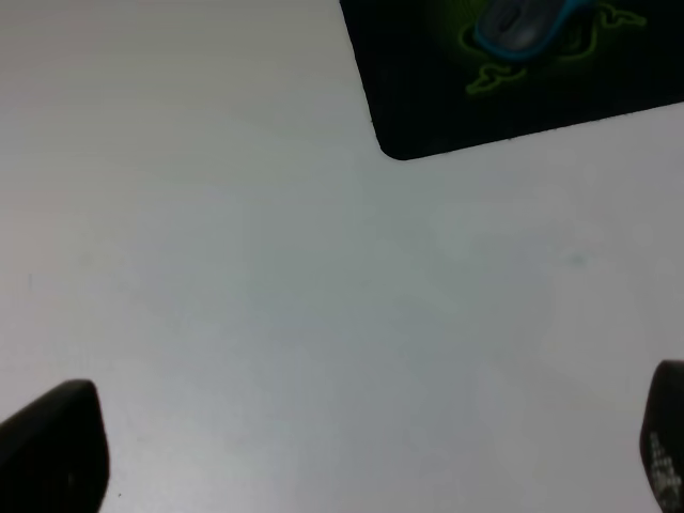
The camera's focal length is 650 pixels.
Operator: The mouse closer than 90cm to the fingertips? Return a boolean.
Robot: True
